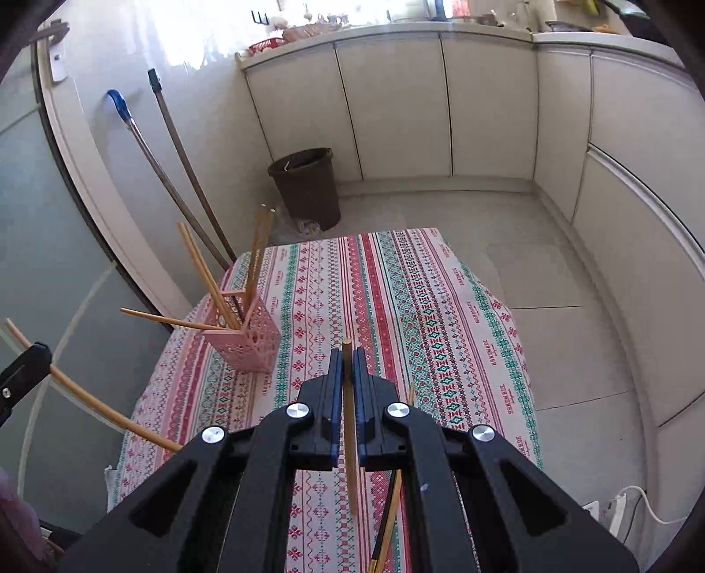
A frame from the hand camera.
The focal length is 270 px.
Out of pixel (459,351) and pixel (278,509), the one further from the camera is pixel (459,351).
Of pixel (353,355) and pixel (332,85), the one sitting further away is pixel (332,85).
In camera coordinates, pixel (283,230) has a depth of 1056mm.
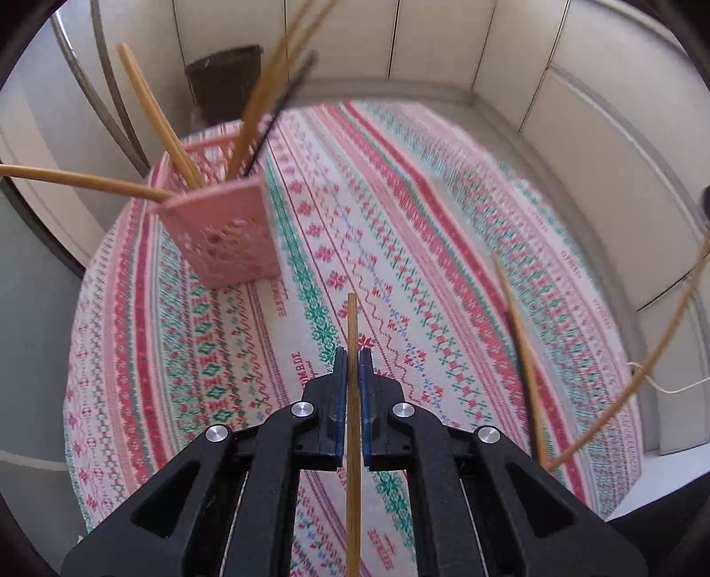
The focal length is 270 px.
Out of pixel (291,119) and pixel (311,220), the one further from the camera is pixel (291,119).
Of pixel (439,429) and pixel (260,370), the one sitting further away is pixel (260,370).
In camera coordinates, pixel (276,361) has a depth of 193mm.
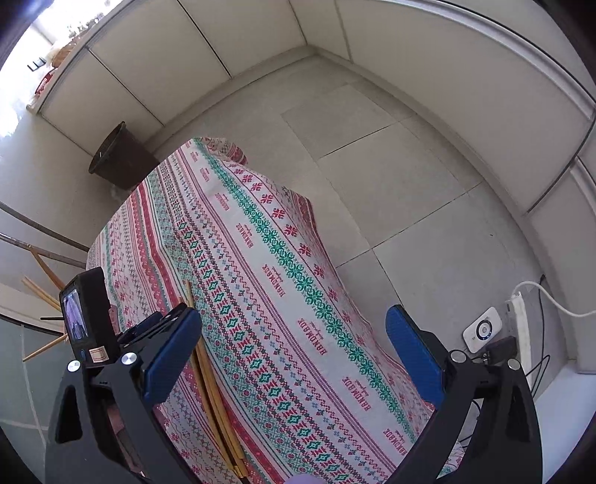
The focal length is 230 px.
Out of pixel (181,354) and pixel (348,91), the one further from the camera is pixel (348,91).
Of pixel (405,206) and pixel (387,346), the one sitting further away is pixel (405,206).
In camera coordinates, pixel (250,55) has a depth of 771mm.
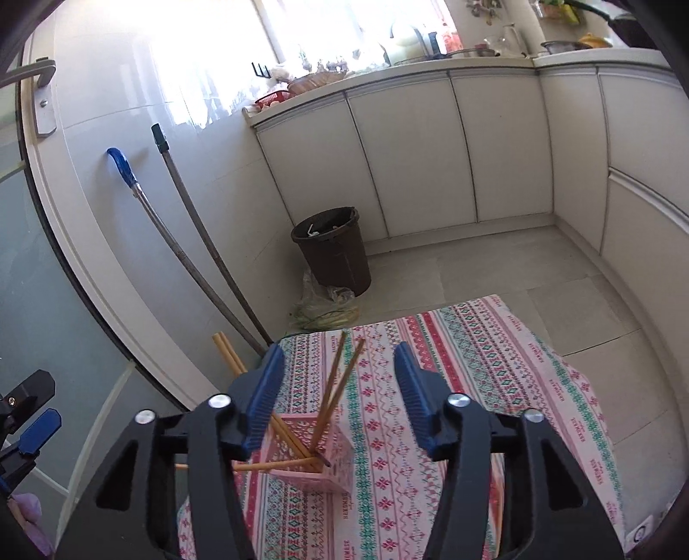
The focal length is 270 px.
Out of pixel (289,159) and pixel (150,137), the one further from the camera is pixel (289,159).
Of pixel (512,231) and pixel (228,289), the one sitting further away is pixel (512,231).
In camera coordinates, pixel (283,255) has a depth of 1063mm.
